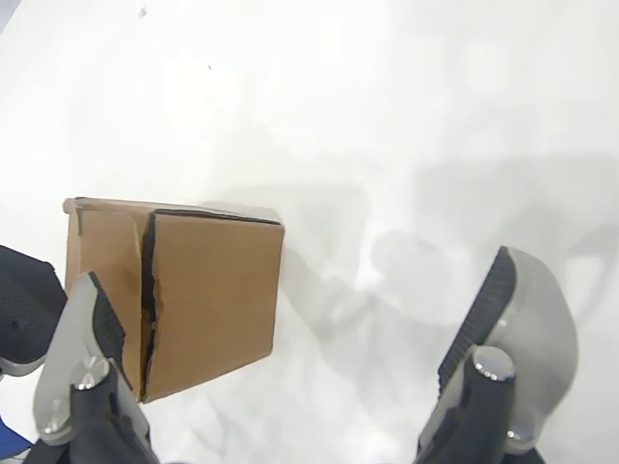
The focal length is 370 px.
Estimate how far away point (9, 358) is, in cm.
14.6
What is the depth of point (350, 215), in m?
0.180
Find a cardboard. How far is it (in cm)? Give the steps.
Position in the image: (188, 281)
Endpoints: (161, 396), (175, 206)
Apparent size = sqrt((175 - 161)^2 + (396 - 206)^2) = 191 px
Physical size: about 7.4 cm
Distance from the camera = focal length * physical size / apparent size = 370 * 7.4 / 191 = 14.3 cm
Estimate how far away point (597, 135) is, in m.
0.122
